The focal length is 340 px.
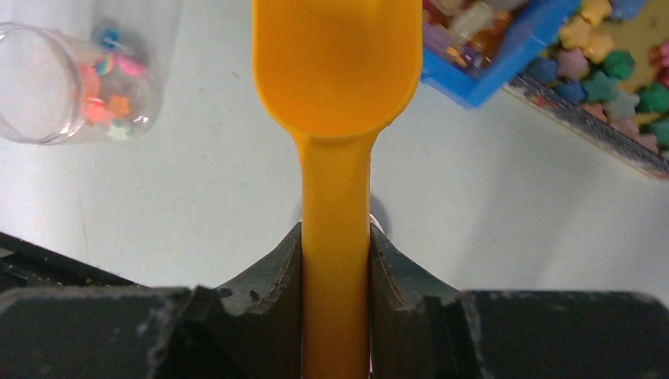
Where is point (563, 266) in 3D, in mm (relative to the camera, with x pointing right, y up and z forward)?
(207, -70, 308)

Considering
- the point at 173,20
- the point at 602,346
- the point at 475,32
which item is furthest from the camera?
the point at 173,20

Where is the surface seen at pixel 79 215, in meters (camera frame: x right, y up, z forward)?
(-0.278, -0.028, 0.362)

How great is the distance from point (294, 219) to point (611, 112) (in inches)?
11.06

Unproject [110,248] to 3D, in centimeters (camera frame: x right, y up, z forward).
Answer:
(-24.5, -6.3, 36.4)

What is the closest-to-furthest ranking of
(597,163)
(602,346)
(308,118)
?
(602,346)
(308,118)
(597,163)

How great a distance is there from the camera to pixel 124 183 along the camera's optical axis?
349mm

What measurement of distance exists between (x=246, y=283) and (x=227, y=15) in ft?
0.98

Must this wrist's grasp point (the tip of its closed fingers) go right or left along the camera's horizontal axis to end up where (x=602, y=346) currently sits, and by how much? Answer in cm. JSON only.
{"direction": "right", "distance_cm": 2.5}

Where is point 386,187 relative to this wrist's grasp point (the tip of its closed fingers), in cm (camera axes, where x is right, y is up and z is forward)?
(4.6, 2.0, 16.7)

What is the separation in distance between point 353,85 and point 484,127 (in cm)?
22.8

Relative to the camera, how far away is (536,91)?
246 mm

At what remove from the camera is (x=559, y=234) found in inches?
11.94

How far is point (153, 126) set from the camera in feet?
1.10

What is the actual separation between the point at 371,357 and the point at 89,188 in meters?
0.37

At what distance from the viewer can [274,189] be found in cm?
33.0

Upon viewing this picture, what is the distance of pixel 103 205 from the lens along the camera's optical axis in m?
0.36

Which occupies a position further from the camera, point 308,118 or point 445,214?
point 445,214

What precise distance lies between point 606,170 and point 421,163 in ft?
0.51

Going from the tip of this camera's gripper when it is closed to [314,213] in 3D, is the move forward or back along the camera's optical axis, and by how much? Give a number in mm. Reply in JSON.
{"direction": "back", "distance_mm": 41}

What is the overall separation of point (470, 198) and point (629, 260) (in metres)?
0.15

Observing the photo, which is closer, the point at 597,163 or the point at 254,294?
the point at 254,294

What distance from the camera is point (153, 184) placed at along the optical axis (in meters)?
0.34

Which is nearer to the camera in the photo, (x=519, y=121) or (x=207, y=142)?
(x=519, y=121)

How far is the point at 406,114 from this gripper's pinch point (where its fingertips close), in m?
0.19

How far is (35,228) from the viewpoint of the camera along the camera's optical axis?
0.37 meters

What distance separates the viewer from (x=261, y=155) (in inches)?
12.83
